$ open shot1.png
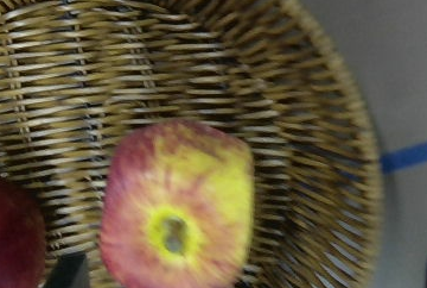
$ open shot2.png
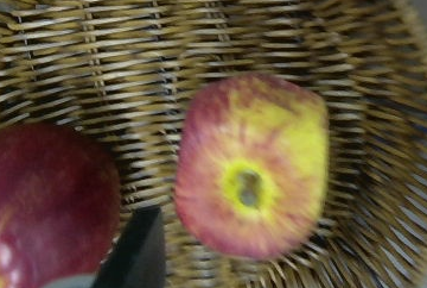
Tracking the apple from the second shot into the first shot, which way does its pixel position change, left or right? left
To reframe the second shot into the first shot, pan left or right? right
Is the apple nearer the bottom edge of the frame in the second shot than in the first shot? no
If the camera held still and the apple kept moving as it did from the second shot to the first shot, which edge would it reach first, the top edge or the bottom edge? the bottom edge
